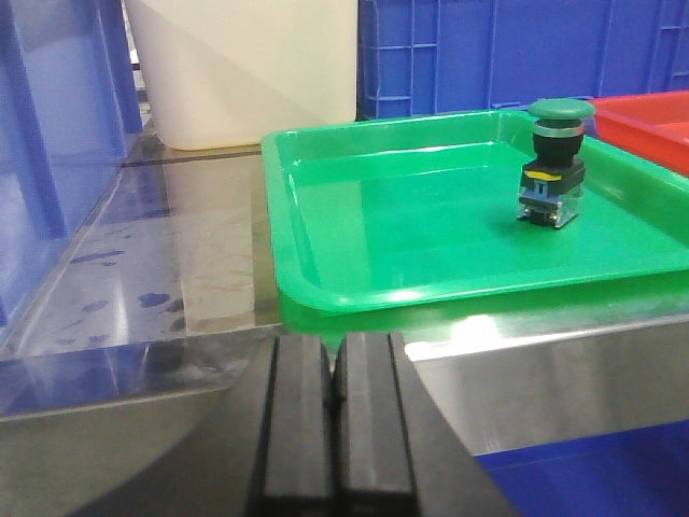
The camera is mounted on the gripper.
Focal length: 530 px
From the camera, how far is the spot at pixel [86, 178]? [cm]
41.9 centimeters
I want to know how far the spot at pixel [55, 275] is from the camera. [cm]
32.7 centimeters
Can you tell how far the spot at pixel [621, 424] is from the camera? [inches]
9.2 inches
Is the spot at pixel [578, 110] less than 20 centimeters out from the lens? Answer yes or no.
no
